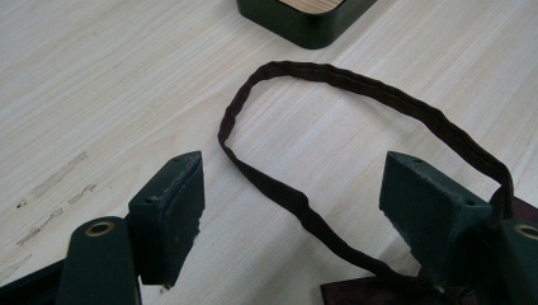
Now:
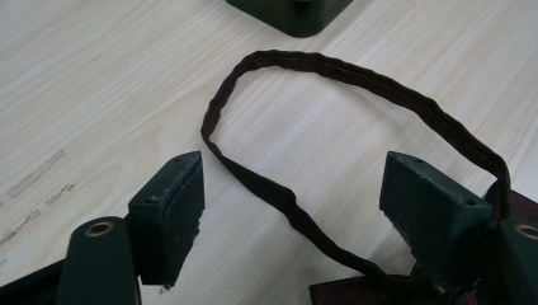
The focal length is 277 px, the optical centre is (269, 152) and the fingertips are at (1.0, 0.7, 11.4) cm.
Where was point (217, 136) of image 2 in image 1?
[232, 141]
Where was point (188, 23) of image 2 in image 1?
[204, 34]
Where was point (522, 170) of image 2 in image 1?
[525, 179]
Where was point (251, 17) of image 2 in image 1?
[265, 29]
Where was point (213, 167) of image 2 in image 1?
[228, 170]
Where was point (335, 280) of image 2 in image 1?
[346, 280]
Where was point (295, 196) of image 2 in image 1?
[307, 199]
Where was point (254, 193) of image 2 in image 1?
[267, 196]
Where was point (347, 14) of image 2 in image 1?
[356, 27]
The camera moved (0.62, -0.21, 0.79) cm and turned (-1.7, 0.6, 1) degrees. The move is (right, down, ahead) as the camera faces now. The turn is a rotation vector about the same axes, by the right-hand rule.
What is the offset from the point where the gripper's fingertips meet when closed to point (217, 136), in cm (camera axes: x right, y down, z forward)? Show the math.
Match in image 1: (232, 141)
Lens distortion: small
Corrected for the turn = (232, 141) rotated by (1.7, -0.6, -1) degrees = (229, 133)
Parallax in x = 229 − 217 = 12 px
Pixels from centre = 229 − 269 = -40 px
Depth = (focal length × move right − pixels from centre × move ahead) / parallax = (277 × 0.62 − (-40) × 0.79) / 12 = (171.74 − (-31.6)) / 12 = 203.34 / 12 = 16.9 cm
Right of the camera = (x − centre x) × depth / focal length = (217 − 269) × 16.9 / 277 = -3.2 cm
Down from the camera = (y − centre y) × depth / focal length = (136 − 152) × 16.9 / 277 = -1.0 cm
Offset = (right, down, depth) − fingertips = (-3.2, -1.0, 16.9) − (1.0, 0.7, 11.4) = (-4.2, -1.7, 5.5) cm
Between the fingers? no
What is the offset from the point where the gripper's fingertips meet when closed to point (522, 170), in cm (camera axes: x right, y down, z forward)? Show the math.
Match in image 1: (525, 179)
Lens distortion: small
Corrected for the turn = (525, 179) rotated by (1.7, -0.6, -1) degrees = (519, 166)
Parallax in y = 166 − 170 = -4 px, too small to triangulate
Depth ≈ 14.4 cm
Right of the camera ≈ 13.3 cm
Down from the camera ≈ 1.0 cm
Offset = (right, down, depth) − fingertips = (13.3, 1.0, 14.4) − (1.0, 0.7, 11.4) = (12.3, 0.3, 3.0) cm
Between the fingers? no
